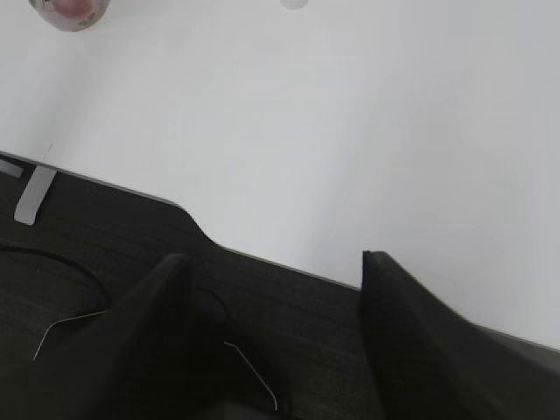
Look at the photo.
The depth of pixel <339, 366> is one thousand thirty millimetres.
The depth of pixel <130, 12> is four hundred twenty-seven millimetres.
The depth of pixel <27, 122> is three hundred ninety-seven millimetres.
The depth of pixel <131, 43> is four hundred sixteen millimetres.
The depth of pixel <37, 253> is one thousand one hundred sixty-nine millimetres.
